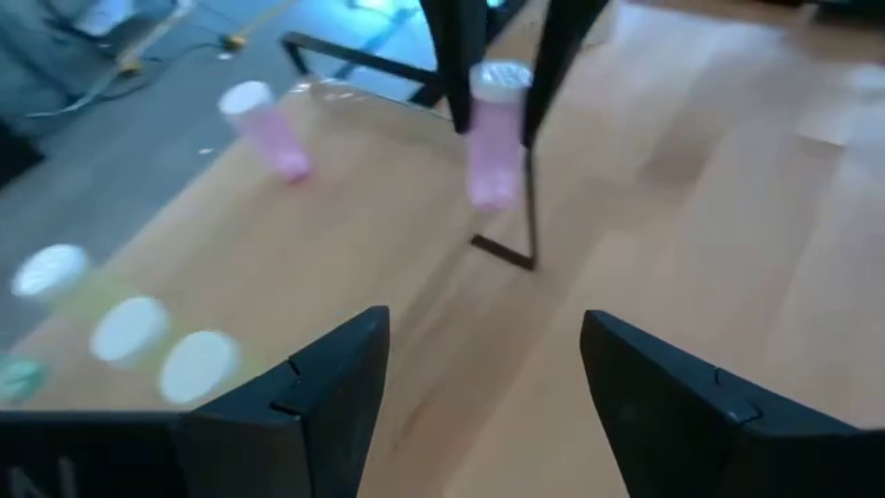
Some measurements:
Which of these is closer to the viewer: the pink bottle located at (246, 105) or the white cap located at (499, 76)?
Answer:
The white cap
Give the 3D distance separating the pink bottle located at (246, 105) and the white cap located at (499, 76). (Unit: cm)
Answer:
15.0 cm
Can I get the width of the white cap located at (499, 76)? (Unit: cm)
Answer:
2.3 cm
